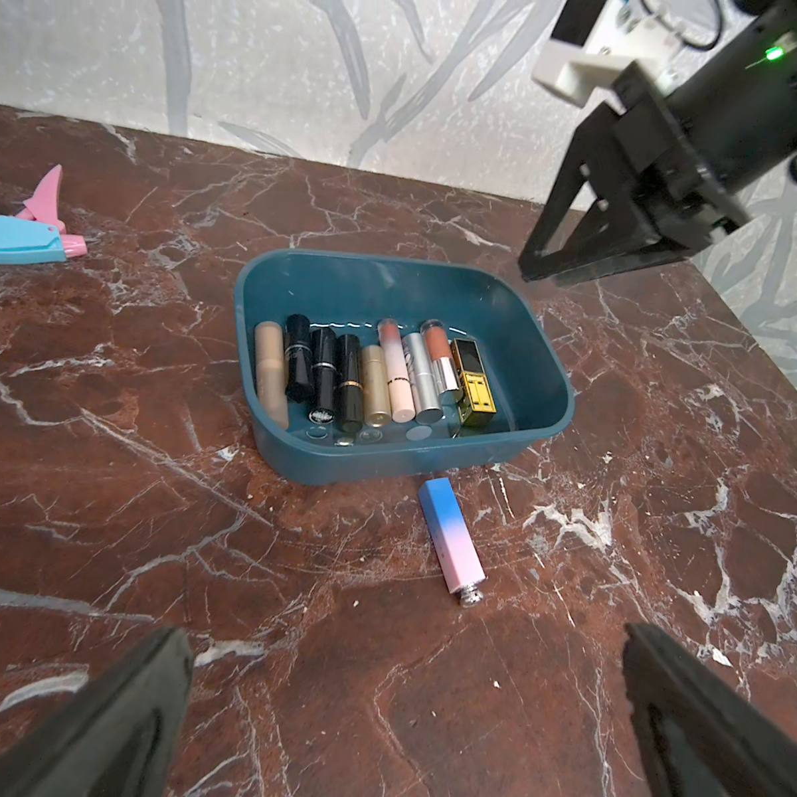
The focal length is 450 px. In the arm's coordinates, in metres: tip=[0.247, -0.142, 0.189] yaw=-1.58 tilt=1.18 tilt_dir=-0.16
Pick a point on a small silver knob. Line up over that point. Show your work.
Small silver knob: pixel (470, 598)
Going straight down, the gripper lands at: (286, 728)
Offset right in the picture ≈ 0.105 m
Offset up in the picture ≈ 0.066 m
Picture right, in the arm's axes = (cos(yaw), sin(yaw)) = (cos(-1.58), sin(-1.58)) = (-0.009, -1.000)
Picture up, in the arm's axes = (-sin(yaw), cos(yaw)) = (1.000, -0.009)
Move = offset right * picture right + offset up * picture up = 0.105 * (-0.009, -1.000) + 0.066 * (1.000, -0.009) = (0.065, -0.106) m
Goal = tip + move = (0.247, -0.142) + (0.065, -0.106) = (0.312, -0.248) m
Length of the move = sqrt(0.065^2 + (-0.106)^2) = 0.124 m
Lined up already (within 0.02 m)? 0.124 >= 0.02, so no
